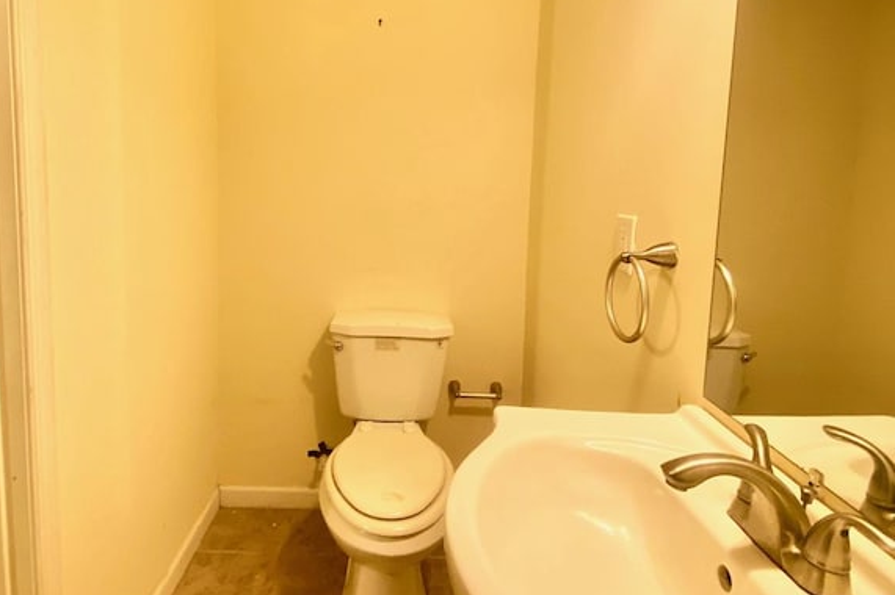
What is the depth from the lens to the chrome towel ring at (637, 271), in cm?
109.3
